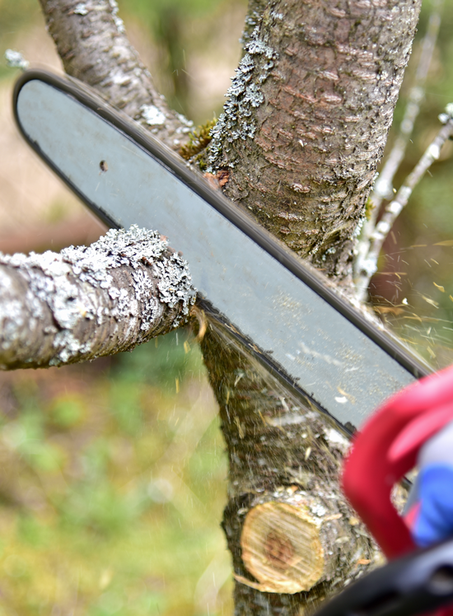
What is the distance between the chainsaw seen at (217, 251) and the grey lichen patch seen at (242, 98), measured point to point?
About 11.3 cm

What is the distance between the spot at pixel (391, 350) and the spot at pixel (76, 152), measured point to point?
About 30.1 cm

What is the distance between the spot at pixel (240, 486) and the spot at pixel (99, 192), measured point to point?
About 28.3 cm

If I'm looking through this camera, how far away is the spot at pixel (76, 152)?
About 46.8 cm

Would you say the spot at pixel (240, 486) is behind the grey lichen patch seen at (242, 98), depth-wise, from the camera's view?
Yes

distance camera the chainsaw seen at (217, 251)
About 42.2 cm

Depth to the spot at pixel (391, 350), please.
About 40.9 cm

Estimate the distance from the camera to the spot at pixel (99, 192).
About 46.0 cm

